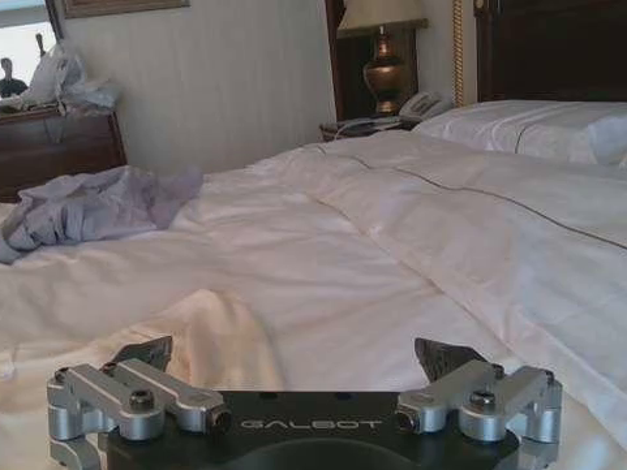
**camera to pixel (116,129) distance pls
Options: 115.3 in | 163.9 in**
115.3 in

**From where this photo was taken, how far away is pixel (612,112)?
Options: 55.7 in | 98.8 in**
55.7 in

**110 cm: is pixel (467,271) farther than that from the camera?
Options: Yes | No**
No

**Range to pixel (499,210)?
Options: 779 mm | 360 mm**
779 mm

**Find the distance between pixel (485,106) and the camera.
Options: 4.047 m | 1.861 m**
1.861 m

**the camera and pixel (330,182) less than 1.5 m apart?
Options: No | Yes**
Yes

